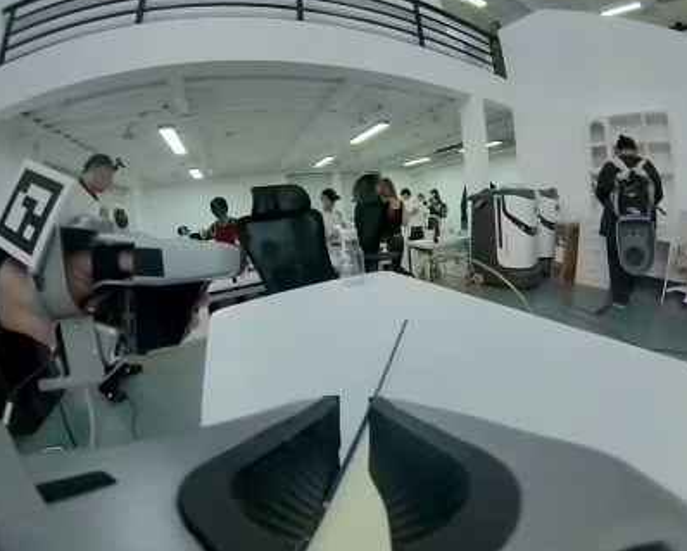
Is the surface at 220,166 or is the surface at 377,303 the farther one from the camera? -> The surface at 220,166
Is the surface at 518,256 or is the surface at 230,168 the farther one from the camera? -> The surface at 230,168
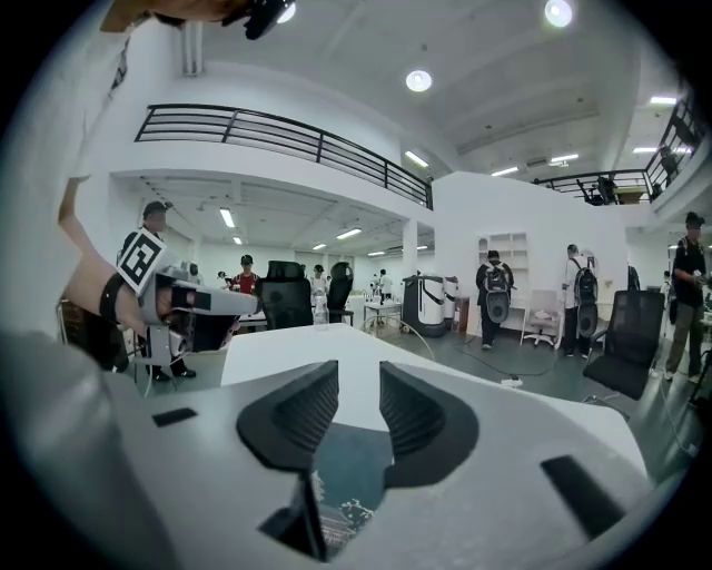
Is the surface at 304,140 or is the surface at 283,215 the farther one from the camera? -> The surface at 283,215
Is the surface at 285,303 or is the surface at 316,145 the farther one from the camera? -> The surface at 316,145
